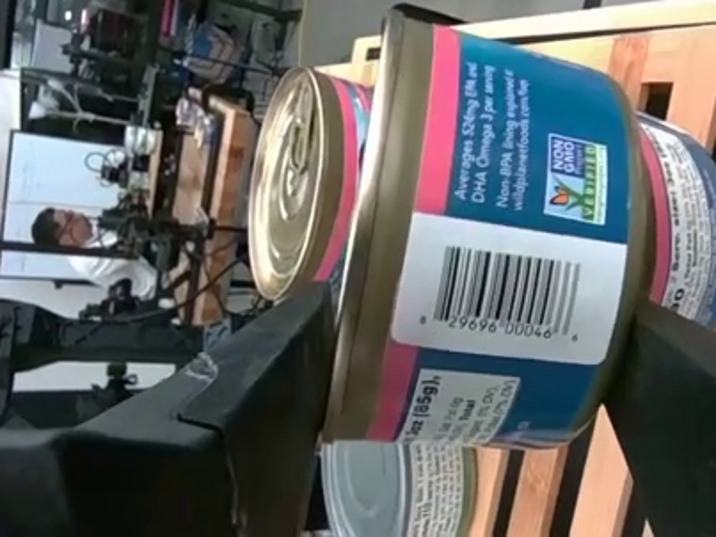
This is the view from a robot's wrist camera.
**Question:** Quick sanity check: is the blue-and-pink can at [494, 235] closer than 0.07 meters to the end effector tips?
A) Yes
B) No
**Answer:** A) Yes

